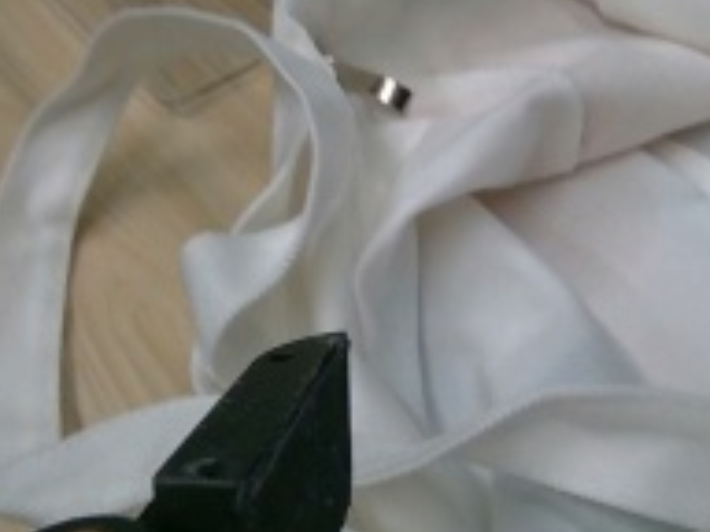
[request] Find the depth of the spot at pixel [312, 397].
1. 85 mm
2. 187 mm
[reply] 1
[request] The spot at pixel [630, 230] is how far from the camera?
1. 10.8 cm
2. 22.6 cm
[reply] 2
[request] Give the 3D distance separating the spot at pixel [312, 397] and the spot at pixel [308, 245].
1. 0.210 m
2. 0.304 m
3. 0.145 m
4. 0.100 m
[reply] 4
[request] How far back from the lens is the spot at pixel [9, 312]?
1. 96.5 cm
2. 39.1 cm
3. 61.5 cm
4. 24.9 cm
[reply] 4
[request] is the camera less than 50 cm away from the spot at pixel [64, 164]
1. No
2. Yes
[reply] 2
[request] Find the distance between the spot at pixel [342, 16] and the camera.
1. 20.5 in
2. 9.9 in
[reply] 2
